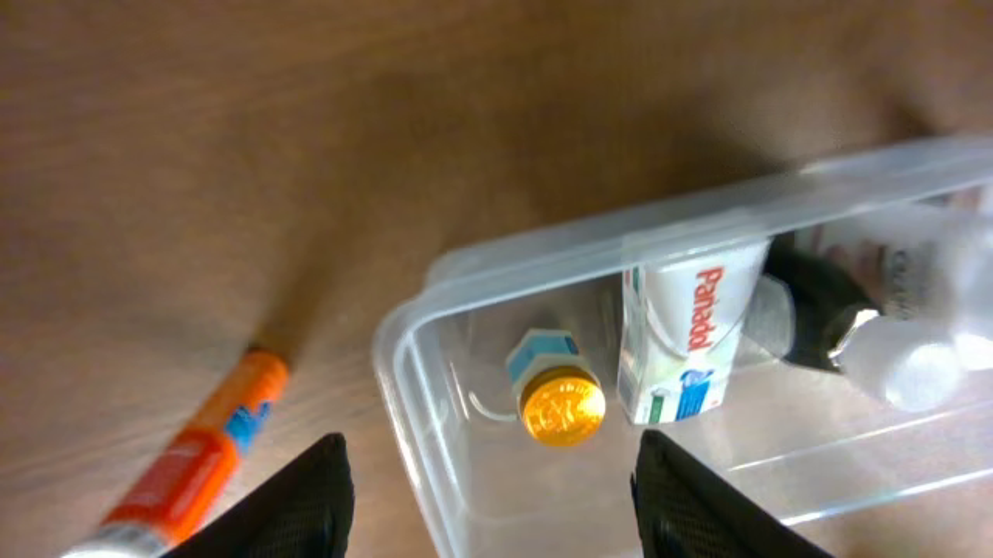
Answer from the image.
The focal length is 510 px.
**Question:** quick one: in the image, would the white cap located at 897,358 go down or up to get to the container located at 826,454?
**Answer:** Down

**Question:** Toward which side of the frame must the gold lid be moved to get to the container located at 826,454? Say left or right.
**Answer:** Right

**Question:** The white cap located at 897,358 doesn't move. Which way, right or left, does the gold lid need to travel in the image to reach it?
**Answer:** Right

